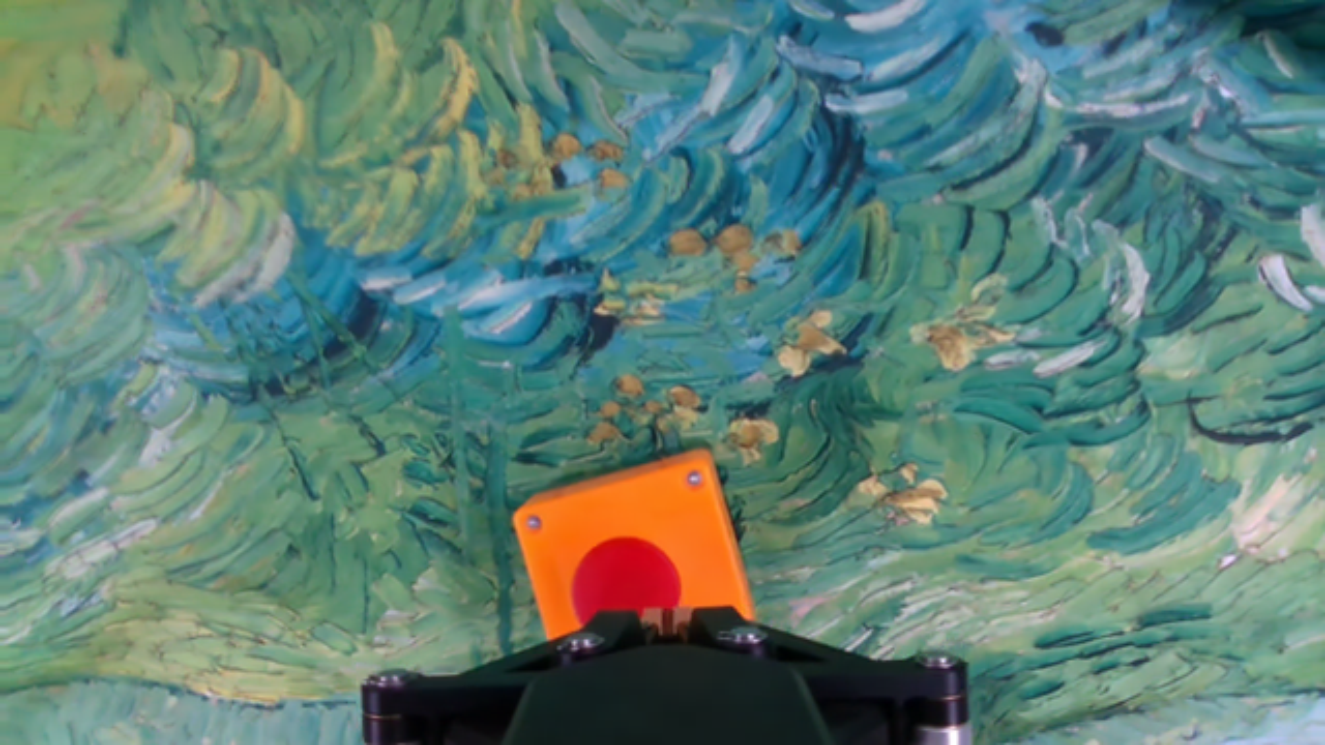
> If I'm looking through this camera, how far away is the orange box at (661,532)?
about 35.1 centimetres
